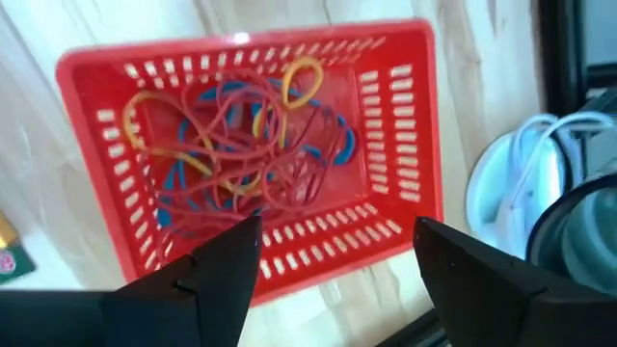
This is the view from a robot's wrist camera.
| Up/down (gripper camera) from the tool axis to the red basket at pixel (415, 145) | up |
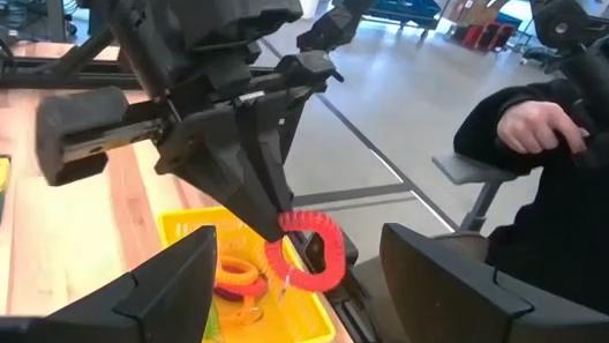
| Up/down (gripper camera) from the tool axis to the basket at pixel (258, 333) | down |
